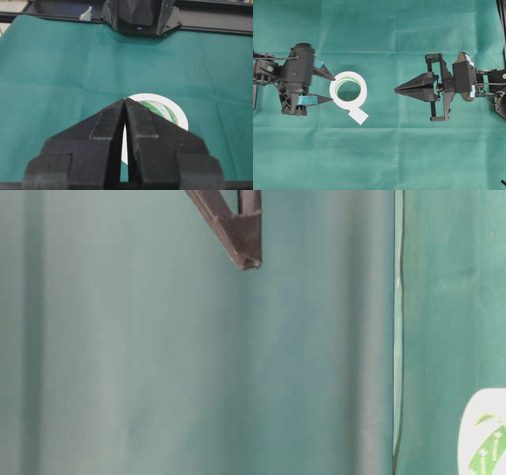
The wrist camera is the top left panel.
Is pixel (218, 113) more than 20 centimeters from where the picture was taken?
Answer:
yes
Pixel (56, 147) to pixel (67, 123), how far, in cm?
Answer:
33.2 centimeters
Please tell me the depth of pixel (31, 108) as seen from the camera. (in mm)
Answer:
422 millimeters
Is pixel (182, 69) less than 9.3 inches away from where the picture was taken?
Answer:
no
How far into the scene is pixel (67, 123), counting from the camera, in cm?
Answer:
40.2 centimeters
